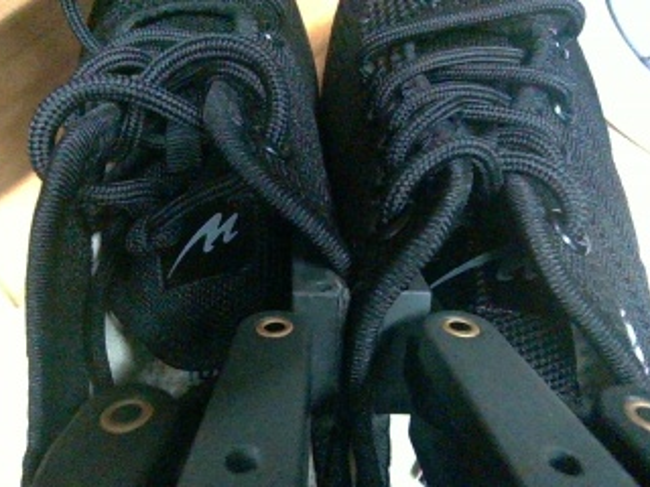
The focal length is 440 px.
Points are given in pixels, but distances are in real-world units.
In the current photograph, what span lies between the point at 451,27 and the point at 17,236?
0.218 metres

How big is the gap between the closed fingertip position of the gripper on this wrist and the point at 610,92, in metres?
0.200

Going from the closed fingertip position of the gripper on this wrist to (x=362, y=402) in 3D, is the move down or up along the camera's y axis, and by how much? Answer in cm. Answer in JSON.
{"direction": "down", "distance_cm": 2.2}

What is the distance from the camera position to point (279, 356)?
0.224 ft

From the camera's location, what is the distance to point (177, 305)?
97 millimetres

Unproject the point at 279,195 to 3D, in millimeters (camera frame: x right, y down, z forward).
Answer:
(-9, -9, 85)

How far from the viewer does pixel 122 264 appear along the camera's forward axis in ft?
0.322

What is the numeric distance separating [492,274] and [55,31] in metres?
0.274

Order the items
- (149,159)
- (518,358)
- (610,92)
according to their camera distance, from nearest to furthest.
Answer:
(518,358) < (149,159) < (610,92)

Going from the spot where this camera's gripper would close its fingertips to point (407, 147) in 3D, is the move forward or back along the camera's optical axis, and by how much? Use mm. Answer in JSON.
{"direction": "back", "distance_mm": 22}

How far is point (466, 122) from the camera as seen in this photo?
0.095m

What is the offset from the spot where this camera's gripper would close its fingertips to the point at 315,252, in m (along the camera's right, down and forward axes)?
(-0.005, -0.006, -0.024)

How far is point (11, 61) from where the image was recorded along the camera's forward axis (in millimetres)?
238

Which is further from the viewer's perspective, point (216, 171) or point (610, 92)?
point (610, 92)

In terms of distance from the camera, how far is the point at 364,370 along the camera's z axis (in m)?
0.081

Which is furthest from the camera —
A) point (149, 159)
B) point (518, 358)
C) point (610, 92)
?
point (610, 92)

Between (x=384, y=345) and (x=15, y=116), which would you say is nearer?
(x=384, y=345)

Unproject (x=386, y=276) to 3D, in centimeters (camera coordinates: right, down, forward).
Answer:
(1.1, 0.6, 8.2)

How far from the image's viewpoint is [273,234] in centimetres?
9.7

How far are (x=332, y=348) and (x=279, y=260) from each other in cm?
2.4

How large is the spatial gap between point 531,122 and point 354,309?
5.5 centimetres

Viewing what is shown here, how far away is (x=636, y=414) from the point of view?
0.201ft

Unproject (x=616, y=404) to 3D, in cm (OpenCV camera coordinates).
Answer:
(4.0, 2.2, 6.3)

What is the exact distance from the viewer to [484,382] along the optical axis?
6.3 cm

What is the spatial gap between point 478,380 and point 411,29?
0.084 metres

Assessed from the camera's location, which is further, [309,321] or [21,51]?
[21,51]
